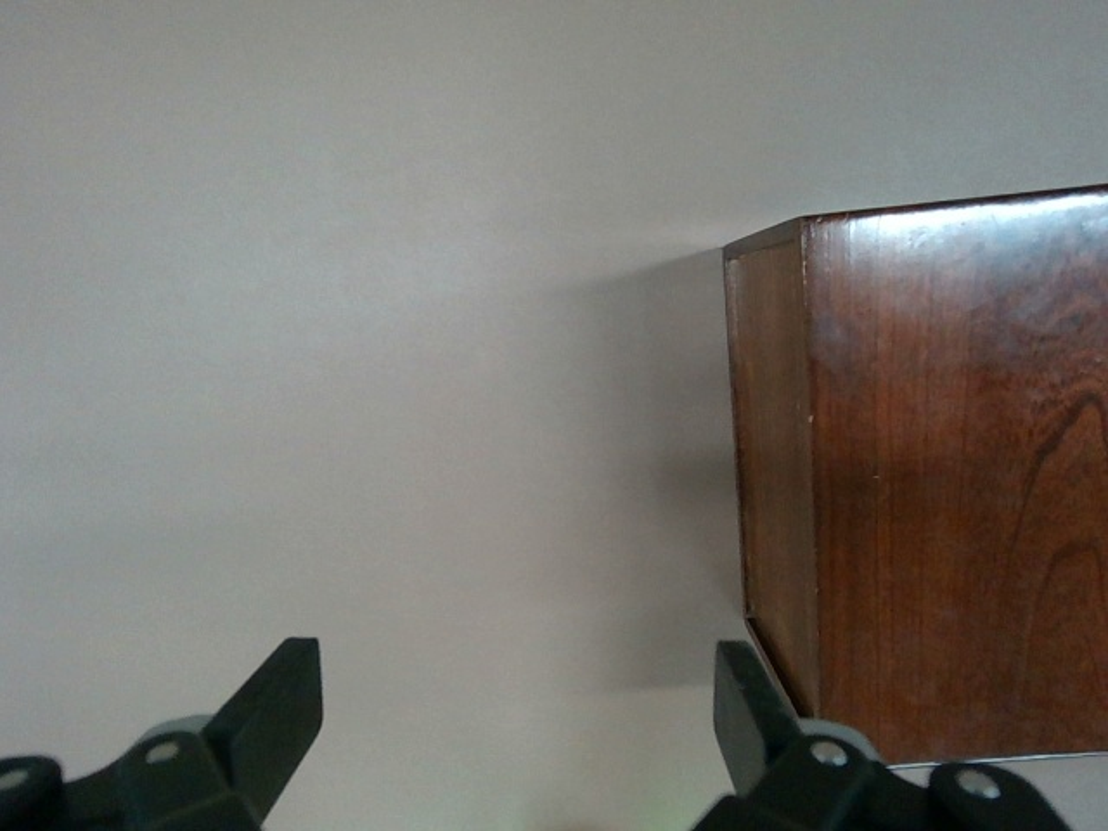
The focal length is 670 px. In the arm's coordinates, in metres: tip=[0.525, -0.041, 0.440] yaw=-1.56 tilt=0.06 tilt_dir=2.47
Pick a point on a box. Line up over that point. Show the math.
Box: at (935, 470)
Where the gripper would land: (568, 423)
Offset right in the picture: about 0.218 m
Offset up in the picture: about 0.002 m
Picture right, in the arm's axes = (cos(yaw), sin(yaw)) = (cos(-1.56), sin(-1.56)) = (0.011, -1.000)
Picture up, in the arm's axes = (-sin(yaw), cos(yaw)) = (1.000, 0.011)
Move = offset right * picture right + offset up * picture up = 0.218 * (0.011, -1.000) + 0.002 * (1.000, 0.011) = (0.004, -0.218) m
Goal = tip + move = (0.525, -0.041) + (0.004, -0.218) = (0.529, -0.259) m
Distance to move = sqrt(0.004^2 + (-0.218)^2) = 0.218 m
Lined up before the move (within 0.02 m)? 0.218 >= 0.02, so no
